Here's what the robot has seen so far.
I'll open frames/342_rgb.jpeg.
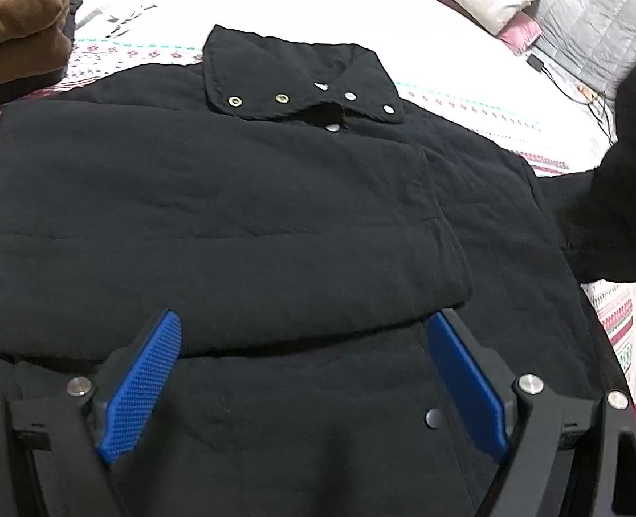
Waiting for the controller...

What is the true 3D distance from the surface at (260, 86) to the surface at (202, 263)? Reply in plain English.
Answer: The distance is about 18.4 centimetres.
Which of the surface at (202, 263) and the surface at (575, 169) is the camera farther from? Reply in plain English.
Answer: It would be the surface at (575, 169).
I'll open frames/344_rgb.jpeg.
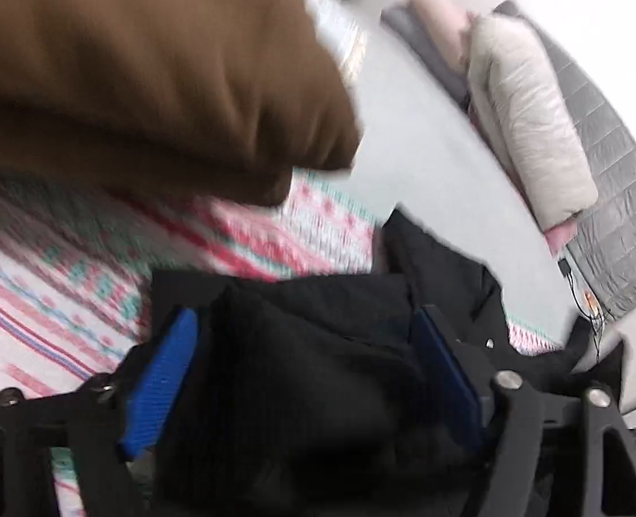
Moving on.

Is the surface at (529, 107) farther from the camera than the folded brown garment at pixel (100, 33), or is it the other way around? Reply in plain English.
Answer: The surface at (529, 107) lies farther out.
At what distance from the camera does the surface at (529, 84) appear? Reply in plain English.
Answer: Roughly 103.3 centimetres from the viewpoint.
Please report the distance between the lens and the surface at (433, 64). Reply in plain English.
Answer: The depth is 126.9 centimetres.
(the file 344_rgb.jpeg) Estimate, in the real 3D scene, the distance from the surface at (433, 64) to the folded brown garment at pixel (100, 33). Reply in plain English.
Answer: Close to 152.1 centimetres.
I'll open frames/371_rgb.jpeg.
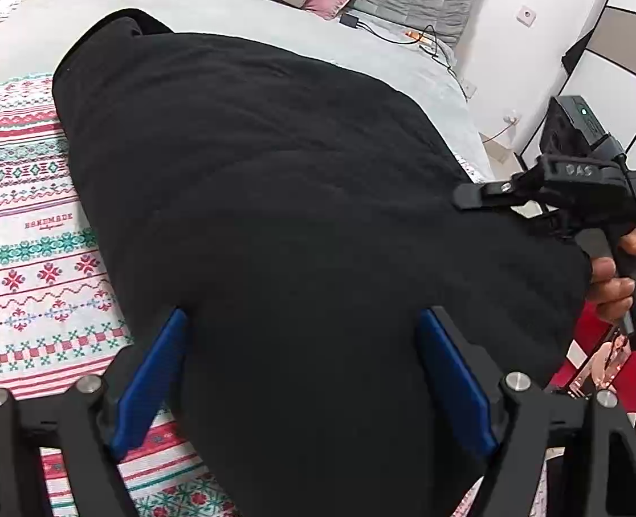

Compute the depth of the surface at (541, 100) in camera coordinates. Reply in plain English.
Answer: Around 192.9 centimetres.
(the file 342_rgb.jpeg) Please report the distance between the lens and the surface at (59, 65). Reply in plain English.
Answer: About 21.4 centimetres.
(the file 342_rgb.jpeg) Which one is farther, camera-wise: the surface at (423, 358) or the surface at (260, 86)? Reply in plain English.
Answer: The surface at (260, 86) is the farther one.
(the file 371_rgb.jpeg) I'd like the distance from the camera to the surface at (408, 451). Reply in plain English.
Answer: The camera is 10.1 centimetres from the surface at (408, 451).
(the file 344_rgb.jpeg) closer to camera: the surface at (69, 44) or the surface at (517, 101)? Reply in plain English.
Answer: The surface at (69, 44), I think.
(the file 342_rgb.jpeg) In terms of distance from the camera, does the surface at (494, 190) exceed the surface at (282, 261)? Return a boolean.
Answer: True
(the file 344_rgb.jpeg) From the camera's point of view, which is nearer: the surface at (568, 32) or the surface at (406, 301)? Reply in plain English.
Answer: The surface at (406, 301) sits closer.
